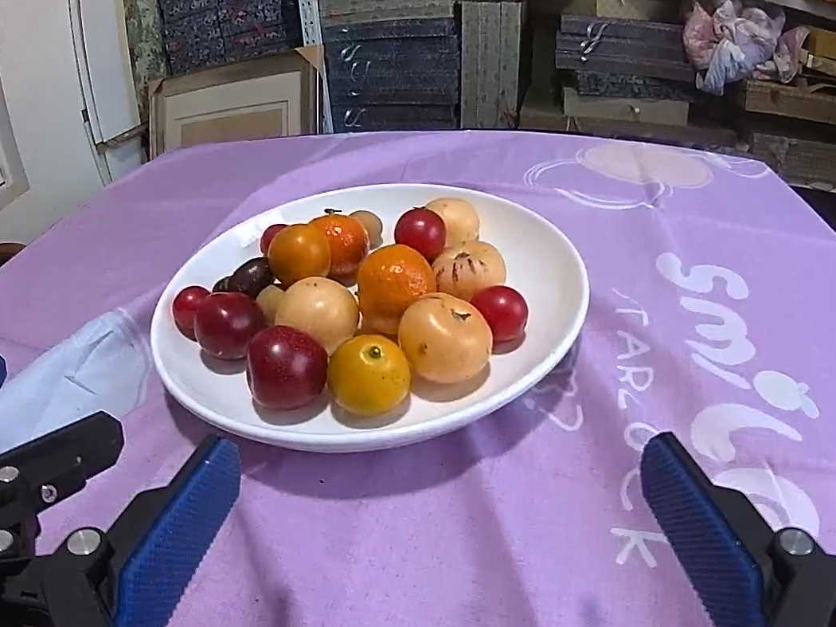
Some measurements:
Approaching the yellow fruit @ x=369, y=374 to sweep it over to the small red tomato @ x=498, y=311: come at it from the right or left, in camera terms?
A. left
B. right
A. left
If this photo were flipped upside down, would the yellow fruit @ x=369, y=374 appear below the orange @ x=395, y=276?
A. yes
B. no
B. no
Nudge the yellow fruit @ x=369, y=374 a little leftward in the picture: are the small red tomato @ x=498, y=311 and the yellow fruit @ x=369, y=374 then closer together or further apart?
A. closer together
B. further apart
B. further apart
